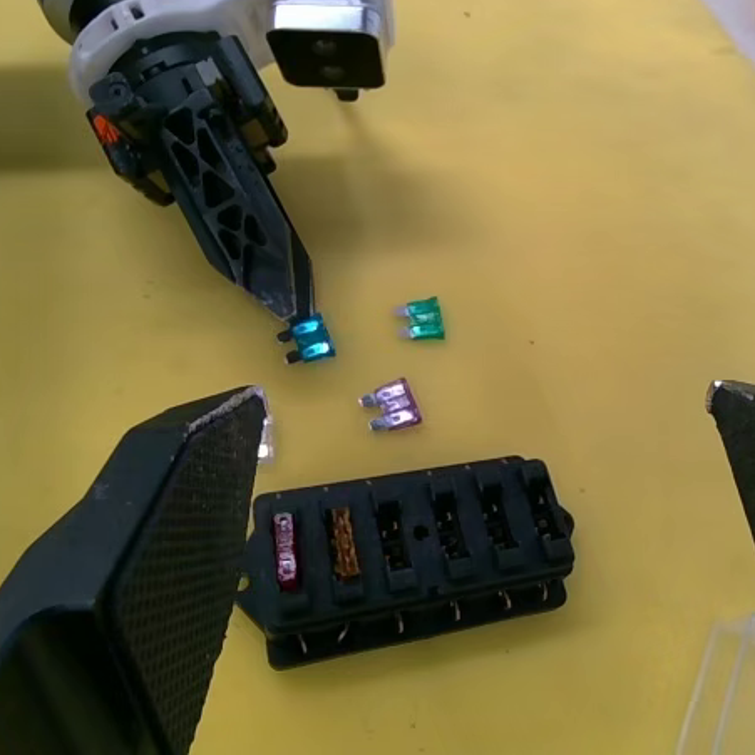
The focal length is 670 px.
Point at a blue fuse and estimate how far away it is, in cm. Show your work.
Location: (308, 335)
Opposite edges: (299, 320), (311, 360)
Span in pixels = sqrt((311 - 299)**2 + (360 - 320)**2) = 42 px
True span ~ 1.5 cm
Depth = focal length * true span / span in pixels = 670 * 1.5 / 42 = 23.9 cm
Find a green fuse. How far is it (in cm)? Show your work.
Location: (421, 312)
Opposite edges: (417, 299), (424, 339)
Span in pixels = sqrt((424 - 417)**2 + (339 - 299)**2) = 41 px
True span ~ 1.6 cm
Depth = focal length * true span / span in pixels = 670 * 1.6 / 41 = 26.1 cm
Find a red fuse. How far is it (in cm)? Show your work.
Location: (283, 521)
Opposite edges: (283, 512), (289, 591)
Span in pixels = sqrt((289 - 283)**2 + (591 - 512)**2) = 79 px
True span ~ 2.1 cm
Depth = focal length * true span / span in pixels = 670 * 2.1 / 79 = 17.8 cm
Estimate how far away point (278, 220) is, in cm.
22.8
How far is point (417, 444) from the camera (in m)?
0.235
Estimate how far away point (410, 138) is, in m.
0.318
